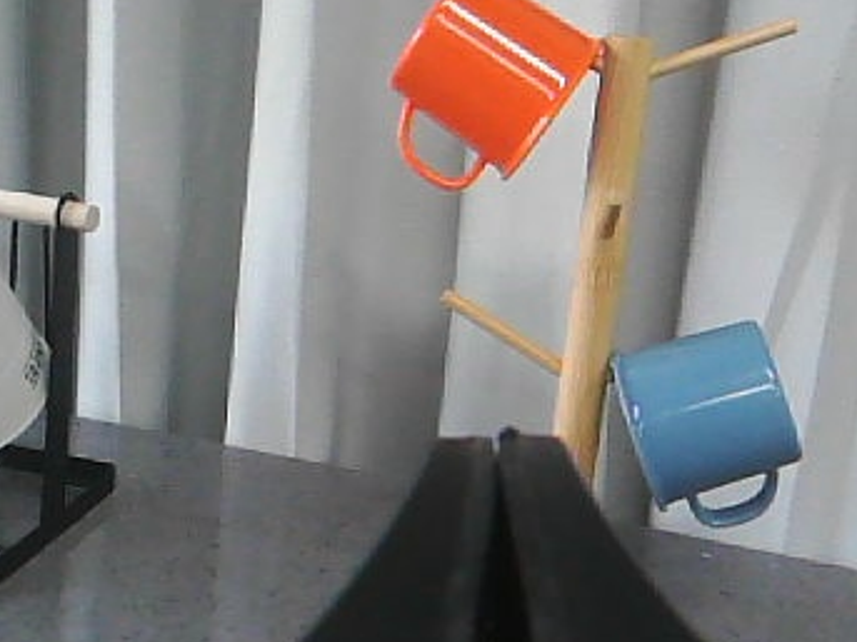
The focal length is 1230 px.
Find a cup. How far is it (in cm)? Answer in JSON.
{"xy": [703, 395], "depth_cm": 53.1}
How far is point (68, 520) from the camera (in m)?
0.649
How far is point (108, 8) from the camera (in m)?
0.742
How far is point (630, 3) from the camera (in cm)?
67.3
